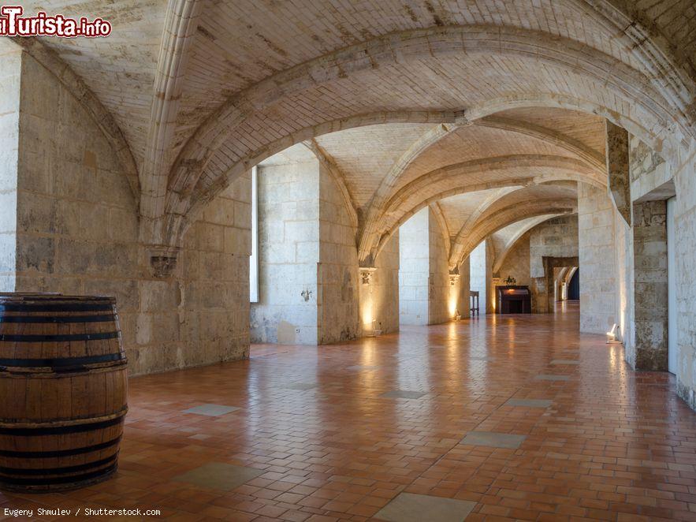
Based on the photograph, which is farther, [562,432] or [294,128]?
[294,128]

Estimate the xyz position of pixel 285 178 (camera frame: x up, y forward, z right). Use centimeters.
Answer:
(166, 1191, -126)

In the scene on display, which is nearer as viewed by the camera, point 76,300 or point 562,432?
point 76,300

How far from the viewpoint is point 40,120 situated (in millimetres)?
6179

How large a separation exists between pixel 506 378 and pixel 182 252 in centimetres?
458

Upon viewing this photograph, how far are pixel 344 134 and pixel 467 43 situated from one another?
4.76m

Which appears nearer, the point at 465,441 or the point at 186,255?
the point at 465,441

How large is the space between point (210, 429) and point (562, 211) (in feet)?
63.4

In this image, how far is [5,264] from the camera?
5.91 meters

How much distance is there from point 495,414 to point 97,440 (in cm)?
318

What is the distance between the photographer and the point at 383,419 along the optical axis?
15.6ft

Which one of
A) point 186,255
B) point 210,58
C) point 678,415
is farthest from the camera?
point 186,255

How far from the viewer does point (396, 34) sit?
632 cm

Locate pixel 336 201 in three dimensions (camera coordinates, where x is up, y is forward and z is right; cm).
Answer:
(125, 1242, -23)

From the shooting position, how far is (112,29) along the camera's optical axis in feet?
19.1

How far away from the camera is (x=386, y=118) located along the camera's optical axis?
8637 millimetres

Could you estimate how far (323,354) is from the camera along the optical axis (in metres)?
9.90

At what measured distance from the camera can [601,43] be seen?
5079 millimetres

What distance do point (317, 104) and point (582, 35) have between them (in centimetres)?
379

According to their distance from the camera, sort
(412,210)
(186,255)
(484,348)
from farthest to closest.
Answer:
1. (412,210)
2. (484,348)
3. (186,255)

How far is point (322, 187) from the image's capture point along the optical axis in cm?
1176

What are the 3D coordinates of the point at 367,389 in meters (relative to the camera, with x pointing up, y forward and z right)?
(-1.36, 6.23, 0.21)

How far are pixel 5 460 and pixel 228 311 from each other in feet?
20.2
